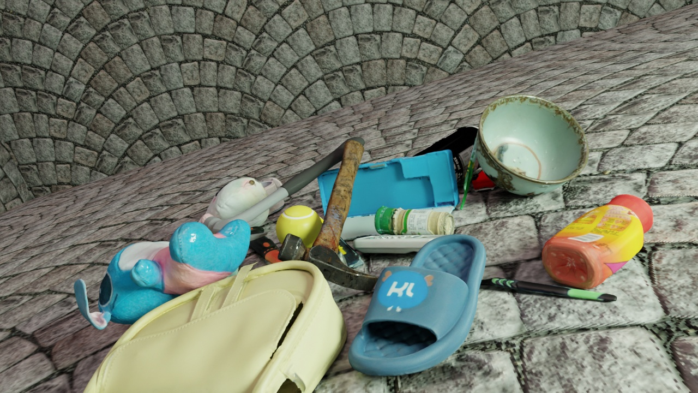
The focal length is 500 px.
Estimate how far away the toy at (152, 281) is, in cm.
60.4
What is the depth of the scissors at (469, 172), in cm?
78.1
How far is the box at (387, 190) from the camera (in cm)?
80.4
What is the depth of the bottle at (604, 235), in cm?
51.2
